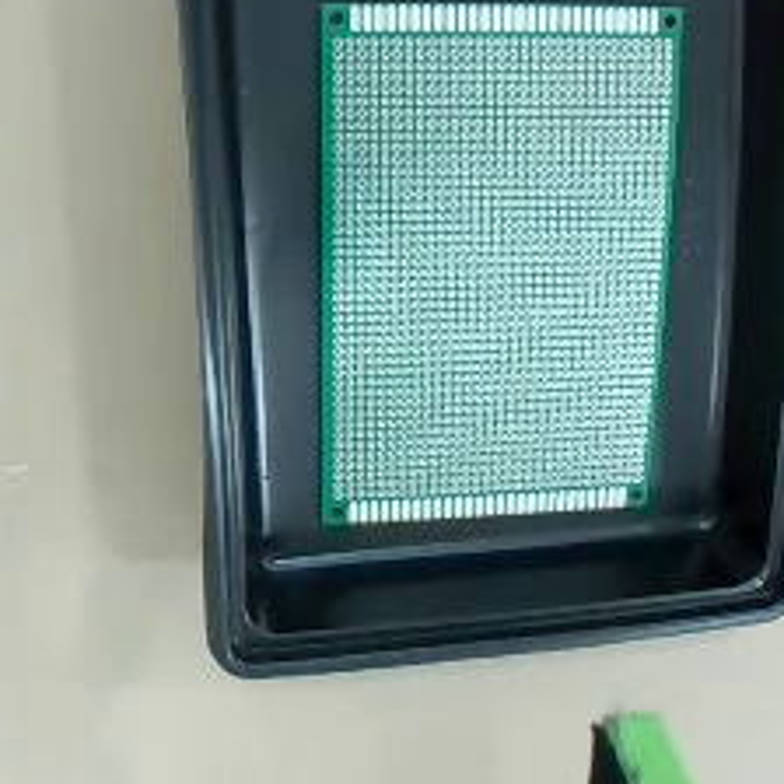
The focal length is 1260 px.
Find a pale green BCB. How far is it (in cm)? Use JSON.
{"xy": [498, 260], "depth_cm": 27.4}
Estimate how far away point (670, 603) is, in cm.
27.7
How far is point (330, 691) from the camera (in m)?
0.312
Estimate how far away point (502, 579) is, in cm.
28.8
